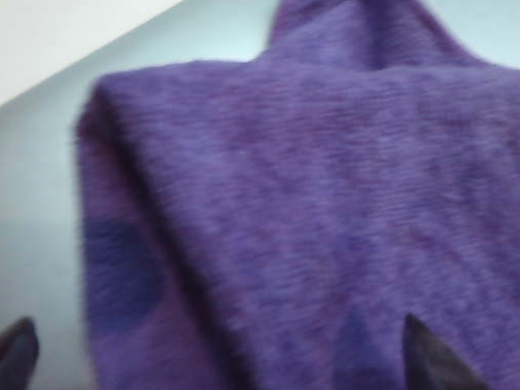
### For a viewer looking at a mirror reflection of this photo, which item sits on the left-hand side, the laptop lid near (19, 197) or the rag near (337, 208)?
The rag.

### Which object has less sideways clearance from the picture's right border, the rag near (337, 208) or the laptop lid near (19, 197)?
The rag.

